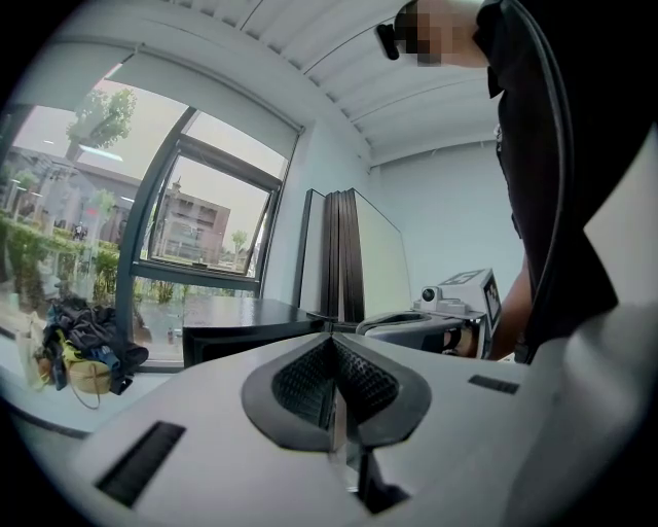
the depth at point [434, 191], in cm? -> Around 132.0 centimetres.
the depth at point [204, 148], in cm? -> Around 73.0 centimetres.
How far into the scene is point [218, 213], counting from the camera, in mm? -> Around 934 millimetres.
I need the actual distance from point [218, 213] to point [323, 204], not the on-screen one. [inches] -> Around 30.0 inches.
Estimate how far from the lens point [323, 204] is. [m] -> Around 1.097 metres.
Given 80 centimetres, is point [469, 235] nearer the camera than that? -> No.
